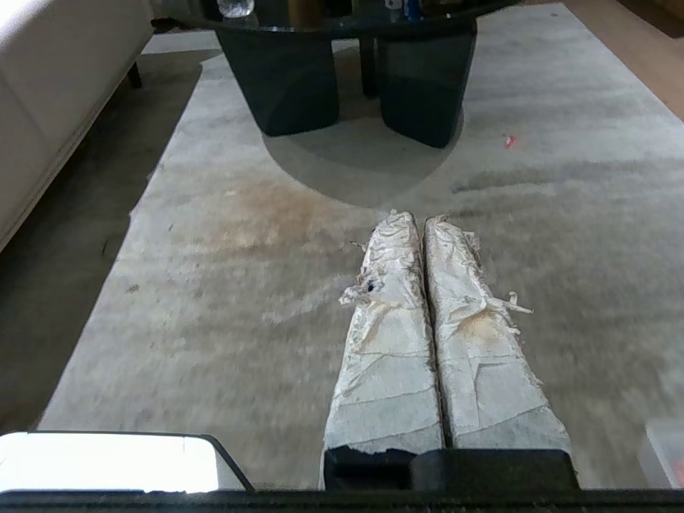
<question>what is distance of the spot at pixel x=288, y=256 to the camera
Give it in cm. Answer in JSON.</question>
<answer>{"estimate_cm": 100.0}</answer>
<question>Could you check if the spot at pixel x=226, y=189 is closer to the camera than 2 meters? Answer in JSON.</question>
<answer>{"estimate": true}</answer>
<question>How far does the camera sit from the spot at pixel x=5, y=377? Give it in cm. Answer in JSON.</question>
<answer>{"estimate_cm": 88.3}</answer>
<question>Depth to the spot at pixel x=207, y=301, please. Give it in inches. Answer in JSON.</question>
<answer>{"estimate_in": 37.2}</answer>
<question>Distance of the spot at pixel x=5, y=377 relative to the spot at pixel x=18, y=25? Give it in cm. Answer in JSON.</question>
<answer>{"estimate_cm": 72.1}</answer>
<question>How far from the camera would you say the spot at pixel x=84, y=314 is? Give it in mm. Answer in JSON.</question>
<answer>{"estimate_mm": 963}</answer>
